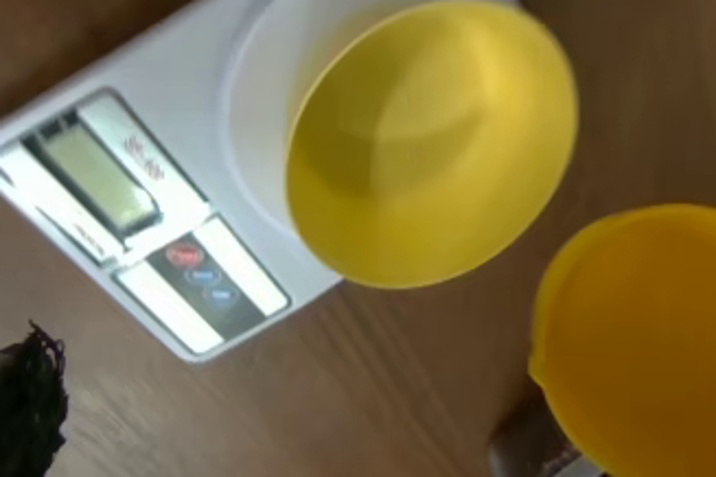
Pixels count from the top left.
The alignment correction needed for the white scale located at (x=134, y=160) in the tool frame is 0.110 meters to the left and 0.062 meters down.
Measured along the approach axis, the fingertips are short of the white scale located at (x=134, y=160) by 0.183 meters.
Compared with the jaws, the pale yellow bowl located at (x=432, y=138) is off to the right.
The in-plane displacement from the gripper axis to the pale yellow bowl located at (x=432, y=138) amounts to 0.012 meters to the right and 0.066 meters down.
